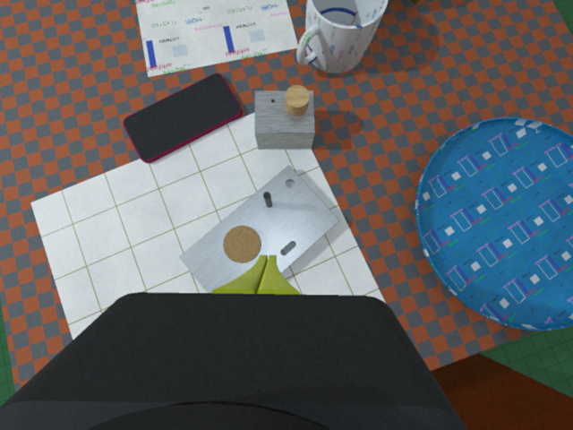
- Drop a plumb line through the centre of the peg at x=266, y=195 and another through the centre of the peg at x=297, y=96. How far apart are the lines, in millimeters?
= 115
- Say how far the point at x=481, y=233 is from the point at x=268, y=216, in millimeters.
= 264
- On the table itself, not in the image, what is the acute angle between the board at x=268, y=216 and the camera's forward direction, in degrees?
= 44
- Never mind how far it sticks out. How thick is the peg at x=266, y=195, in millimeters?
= 8
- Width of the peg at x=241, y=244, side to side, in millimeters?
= 43
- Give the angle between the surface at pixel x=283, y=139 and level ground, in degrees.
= 90
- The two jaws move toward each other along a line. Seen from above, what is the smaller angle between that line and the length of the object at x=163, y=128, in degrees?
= 31
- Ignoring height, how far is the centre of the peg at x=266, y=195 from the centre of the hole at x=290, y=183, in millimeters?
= 36
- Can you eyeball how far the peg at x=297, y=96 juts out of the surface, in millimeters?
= 19
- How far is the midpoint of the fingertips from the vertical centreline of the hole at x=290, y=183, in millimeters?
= 95
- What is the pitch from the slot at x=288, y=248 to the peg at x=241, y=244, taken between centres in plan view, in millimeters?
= 53
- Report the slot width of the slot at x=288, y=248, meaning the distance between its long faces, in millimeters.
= 8
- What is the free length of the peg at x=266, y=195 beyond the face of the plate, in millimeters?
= 47
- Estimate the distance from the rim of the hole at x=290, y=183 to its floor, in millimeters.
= 7
